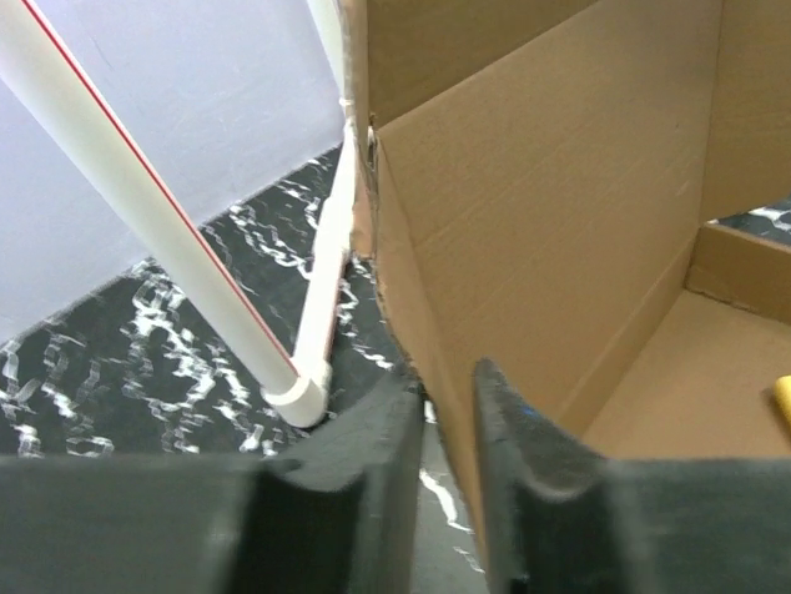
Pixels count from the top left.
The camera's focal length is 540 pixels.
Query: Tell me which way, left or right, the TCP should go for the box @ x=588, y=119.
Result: Right
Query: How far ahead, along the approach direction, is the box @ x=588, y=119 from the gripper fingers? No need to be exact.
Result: 0.11 meters
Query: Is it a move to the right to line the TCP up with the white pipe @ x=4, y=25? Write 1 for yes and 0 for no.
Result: 0
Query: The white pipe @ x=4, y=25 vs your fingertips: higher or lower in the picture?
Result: Higher
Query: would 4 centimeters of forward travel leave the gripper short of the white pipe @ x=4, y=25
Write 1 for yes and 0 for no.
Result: 1
